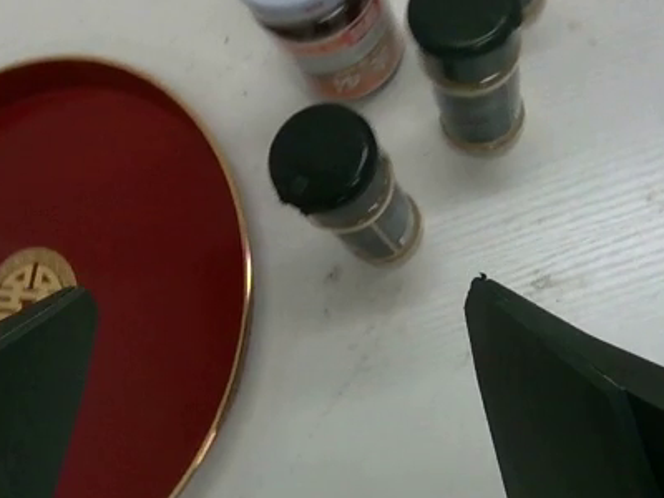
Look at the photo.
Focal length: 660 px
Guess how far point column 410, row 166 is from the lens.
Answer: approximately 0.333 m
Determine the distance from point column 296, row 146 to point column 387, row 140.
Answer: approximately 0.115 m
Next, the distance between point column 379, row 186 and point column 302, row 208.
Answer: approximately 0.029 m
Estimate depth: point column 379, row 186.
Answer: approximately 0.237 m
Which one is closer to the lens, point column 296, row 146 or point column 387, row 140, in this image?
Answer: point column 296, row 146
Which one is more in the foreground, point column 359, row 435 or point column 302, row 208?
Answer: point column 302, row 208
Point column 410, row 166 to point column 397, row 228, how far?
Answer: approximately 0.059 m
